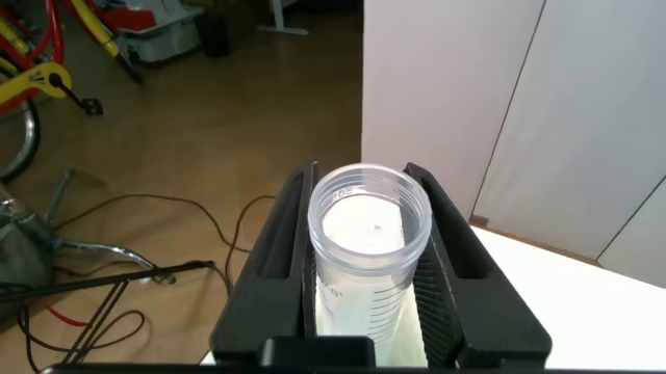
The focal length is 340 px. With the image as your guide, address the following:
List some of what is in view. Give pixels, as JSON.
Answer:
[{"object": "emptied clear tube", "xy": [370, 244]}]

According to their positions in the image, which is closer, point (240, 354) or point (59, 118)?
point (240, 354)

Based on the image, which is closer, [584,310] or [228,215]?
[584,310]

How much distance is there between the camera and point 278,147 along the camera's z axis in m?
1.704

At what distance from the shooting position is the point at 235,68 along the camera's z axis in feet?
8.047

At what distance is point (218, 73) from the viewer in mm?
2415

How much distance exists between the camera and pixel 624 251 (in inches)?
37.37

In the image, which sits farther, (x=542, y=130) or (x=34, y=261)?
(x=34, y=261)

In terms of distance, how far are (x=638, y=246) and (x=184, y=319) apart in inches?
51.88

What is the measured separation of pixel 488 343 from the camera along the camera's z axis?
6.3cm

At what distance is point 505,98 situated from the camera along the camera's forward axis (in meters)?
0.874

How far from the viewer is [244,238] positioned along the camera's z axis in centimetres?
127.2

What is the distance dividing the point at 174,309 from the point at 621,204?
1.330 meters

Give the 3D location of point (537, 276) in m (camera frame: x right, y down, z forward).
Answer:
(0.162, 0.070, 0.256)

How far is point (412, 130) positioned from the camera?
0.986 meters

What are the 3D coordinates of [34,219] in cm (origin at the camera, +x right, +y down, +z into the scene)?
(-94.5, 11.0, 107.8)

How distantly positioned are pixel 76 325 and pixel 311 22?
2.830 meters

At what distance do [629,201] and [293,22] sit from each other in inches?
113.86
